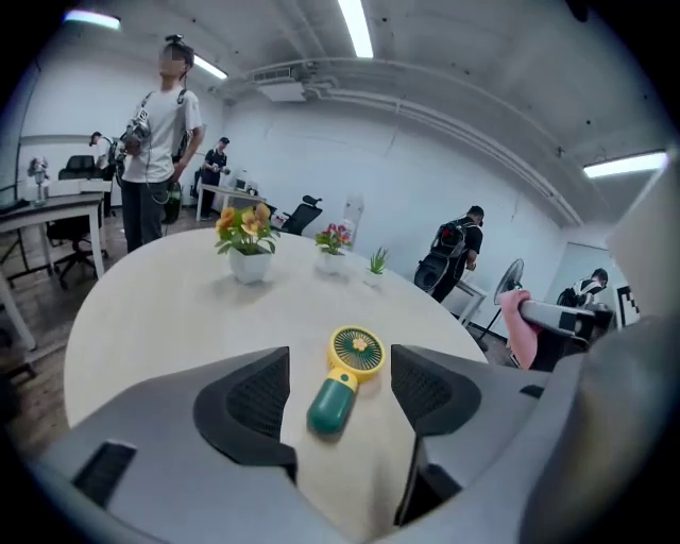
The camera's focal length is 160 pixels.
how far away is pixel <452, 185> from the camera in this shot
In meters, please. Answer: 2.29 metres
At what distance from the camera does pixel <405, 236> appear (meters)? Answer: 2.67 metres
please estimate depth for pixel <213, 198>
In meters, please. Answer: 3.03 metres
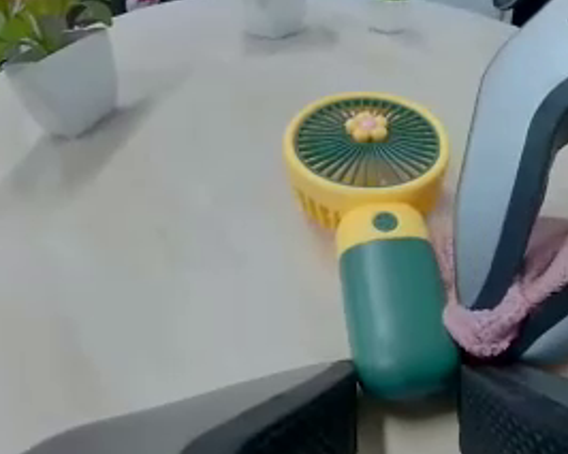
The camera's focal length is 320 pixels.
how far away is pixel <344, 218> from the camera in this shot
In meters, please. Answer: 0.13 metres
At what distance from the camera does pixel <314, 160> appear (meters)? Answer: 0.14 metres
please estimate depth for pixel <218, 314>
In meters, please. Answer: 0.14 metres
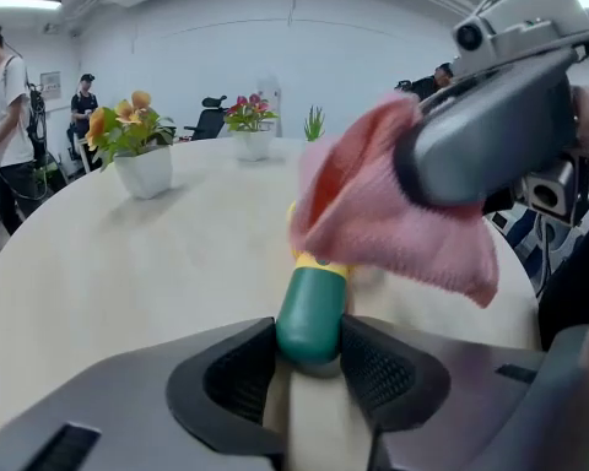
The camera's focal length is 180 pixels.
how far away is pixel <365, 344> from the camera in this shot
In meters, please. Answer: 0.06 metres
At what distance from the camera does pixel <419, 314> appear (meters)? Answer: 0.13 metres
please estimate depth for pixel <351, 152>
In meters, please. Answer: 0.07 metres
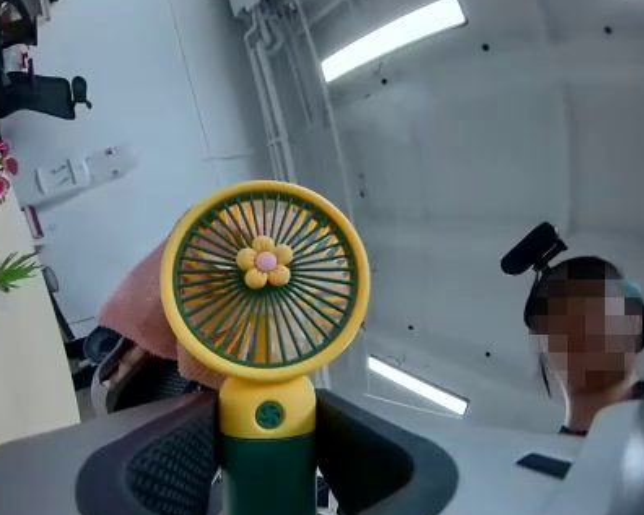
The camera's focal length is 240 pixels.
how far away is pixel <241, 90> from the camera in this shot
In meters, please. Answer: 2.82 metres
At what distance from the camera does pixel <444, 298> appear (meters)? Answer: 3.09 metres
please estimate depth for pixel <418, 345>
In meters, please. Answer: 3.55 metres
